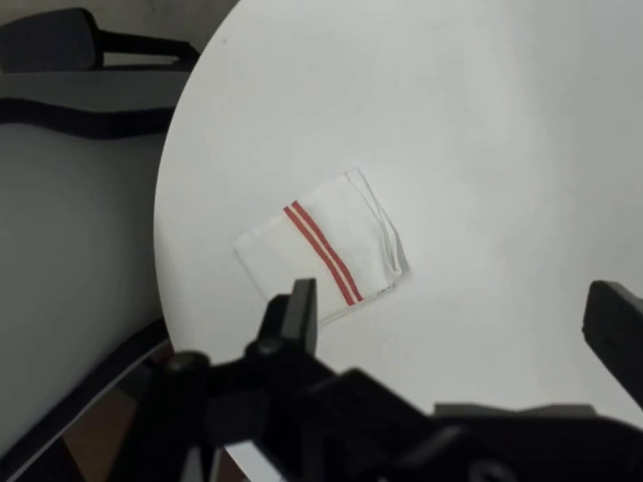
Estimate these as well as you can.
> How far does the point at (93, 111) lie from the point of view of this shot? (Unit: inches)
25.7 in
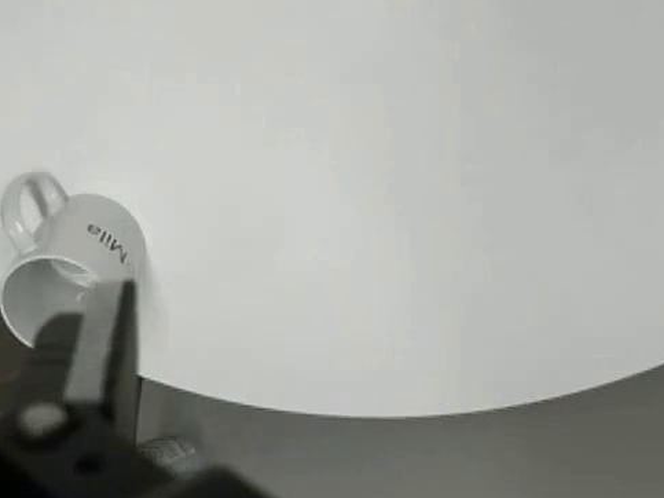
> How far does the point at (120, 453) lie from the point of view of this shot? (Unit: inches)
4.3 in
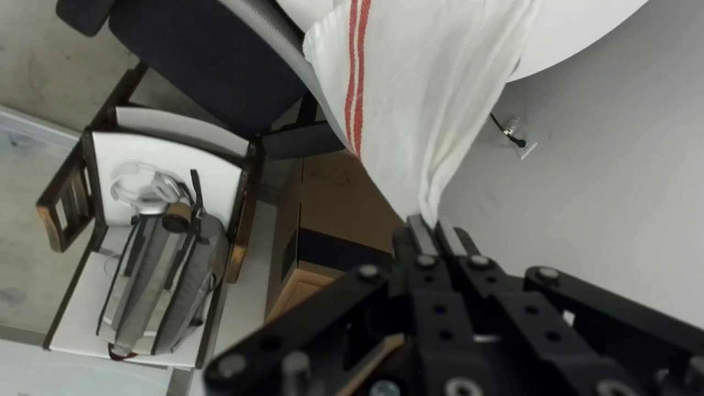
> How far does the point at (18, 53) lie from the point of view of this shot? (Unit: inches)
65.2 in
